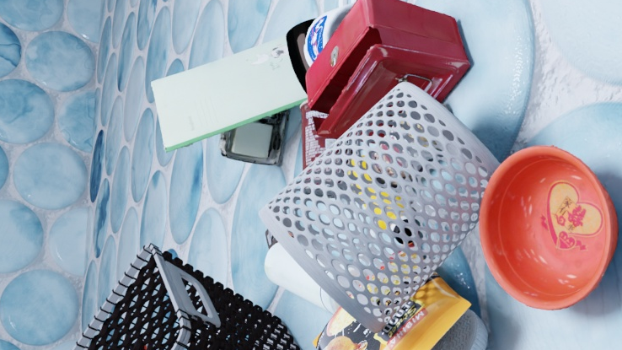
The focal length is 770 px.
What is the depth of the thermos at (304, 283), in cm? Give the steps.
Opposite edges: (270, 247), (334, 313)
Actual span parallel to the image plane ≈ 11.9 cm
Span in the image = sqrt((334 - 270)^2 + (313 - 247)^2) = 92 px
Distance from the camera = focal length * actual span / span in the image = 770 * 11.9 / 92 = 99.6 cm
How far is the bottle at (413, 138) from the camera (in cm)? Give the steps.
Opposite edges: (354, 144), (459, 145)
Actual span parallel to the image plane ≈ 11.6 cm
Span in the image = sqrt((459 - 354)^2 + (145 - 144)^2) = 105 px
Distance from the camera = focal length * actual span / span in the image = 770 * 11.6 / 105 = 85.1 cm
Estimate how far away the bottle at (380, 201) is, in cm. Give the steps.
Opposite edges: (347, 159), (414, 244)
Actual span parallel to the image plane ≈ 12.5 cm
Span in the image = sqrt((414 - 347)^2 + (244 - 159)^2) = 108 px
Distance from the camera = focal length * actual span / span in the image = 770 * 12.5 / 108 = 89.1 cm
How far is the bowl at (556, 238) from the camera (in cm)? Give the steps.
Opposite edges: (548, 146), (548, 310)
Actual span parallel to the image plane ≈ 13.3 cm
Span in the image = 310 - 146 = 164 px
Distance from the camera = focal length * actual span / span in the image = 770 * 13.3 / 164 = 62.4 cm
